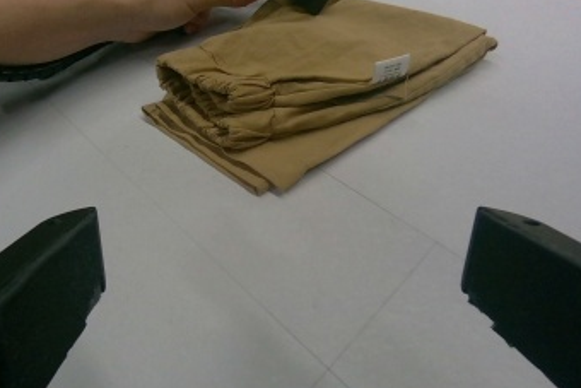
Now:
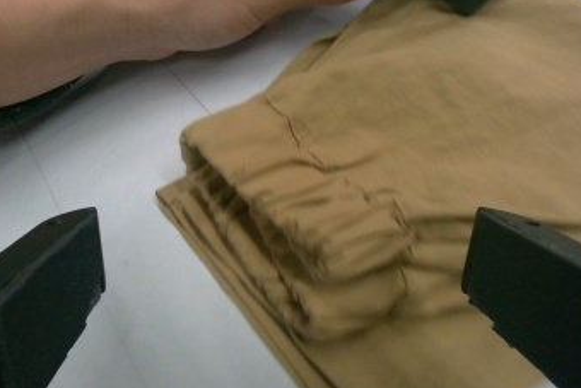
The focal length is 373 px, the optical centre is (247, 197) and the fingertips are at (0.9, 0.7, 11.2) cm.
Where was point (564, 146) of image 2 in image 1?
[356, 60]
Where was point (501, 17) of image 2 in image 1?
[331, 14]
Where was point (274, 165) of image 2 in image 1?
[206, 69]
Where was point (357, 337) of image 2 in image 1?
[257, 146]
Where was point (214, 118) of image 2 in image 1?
[173, 53]
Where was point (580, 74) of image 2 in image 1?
[366, 32]
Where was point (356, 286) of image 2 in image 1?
[250, 113]
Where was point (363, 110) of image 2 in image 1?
[253, 52]
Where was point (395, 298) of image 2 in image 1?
[270, 118]
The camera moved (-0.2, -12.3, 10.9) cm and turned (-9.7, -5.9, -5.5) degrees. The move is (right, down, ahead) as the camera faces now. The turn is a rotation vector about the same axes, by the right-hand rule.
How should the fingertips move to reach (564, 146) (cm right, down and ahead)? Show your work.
Match in image 1: (356, 60)
Lens distortion: small
Corrected for the turn = (356, 60) rotated by (9.7, 5.9, 5.5) degrees = (428, -10)
Shift in y = -10 - 146 = -156 px
Pixels from centre = -10 - 197 = -207 px
Depth = (focal length · move down - pixels from centre · move ahead) / shift = (373 · (-12.3) - (-207) · 10.9) / (-156) = (-4587.9 - (-2256.3)) / (-156) = -2331.6 / (-156) = 14.9 cm
Right of the camera ≈ 12.8 cm
Down from the camera ≈ -2.1 cm
From the fingertips = (right, down, depth) - fingertips = (12.8, -2.1, 14.9) - (0.9, 0.7, 11.2) = (11.9, -2.8, 3.7) cm
Between the fingers? no
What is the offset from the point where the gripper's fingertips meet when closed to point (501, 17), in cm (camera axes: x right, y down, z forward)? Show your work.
Match in image 1: (331, 14)
Lens distortion: small
Corrected for the turn = (331, 14) rotated by (9.7, 5.9, 5.5) degrees = (407, -68)
Shift in x = 407 - 501 = -94 px
Pixels from centre = 407 - 247 = 160 px
Depth = (focal length · move right - pixels from centre · move ahead) / shift = (373 · (-0.2) - 160 · 10.9) / (-94) = (-74.6 - 1744) / (-94) = -1818.6 / (-94) = 19.3 cm
Right of the camera ≈ 13.3 cm
Down from the camera ≈ -9.4 cm
From the fingertips = (right, down, depth) - fingertips = (13.3, -9.4, 19.3) - (0.9, 0.7, 11.2) = (12.4, -10.1, 8.1) cm
Between the fingers? no
